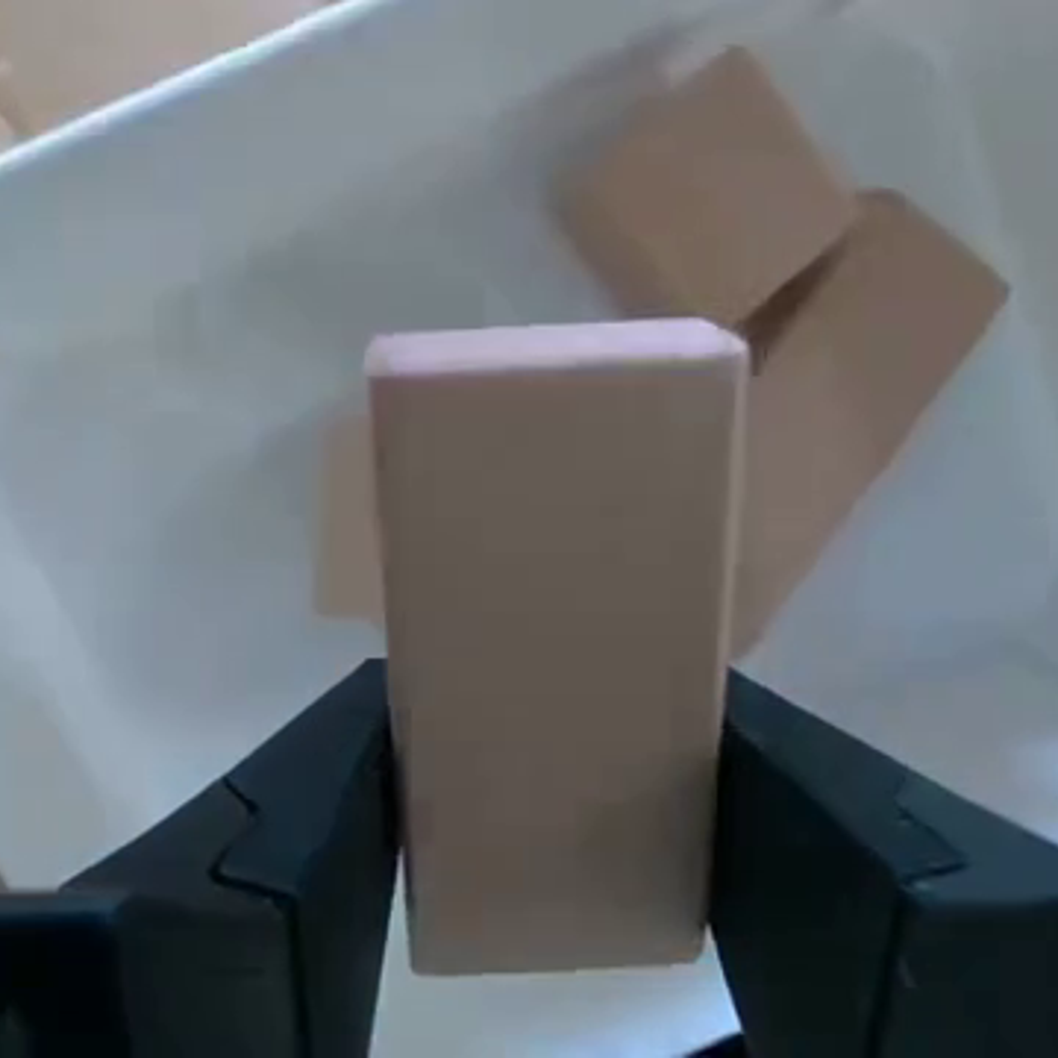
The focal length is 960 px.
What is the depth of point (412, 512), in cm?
7.6
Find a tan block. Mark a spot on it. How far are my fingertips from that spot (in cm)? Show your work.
Where the fingertips would meet: at (547, 692), depth ~ 10.9 cm
Tan block: at (556, 427), depth ~ 7.3 cm
Ahead = object depth - fingertip depth = 7.3 - 10.9 = -3.6 cm
Right of the fingertips ~ -0.3 cm
Down from the fingertips ~ -2.6 cm
Distance = sqrt(ahead**2 + right**2 + down**2) = sqrt((-3.6)**2 + (-0.3)**2 + (-2.6)**2) = 4.5 cm
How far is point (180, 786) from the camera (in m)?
0.18
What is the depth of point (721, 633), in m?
0.08
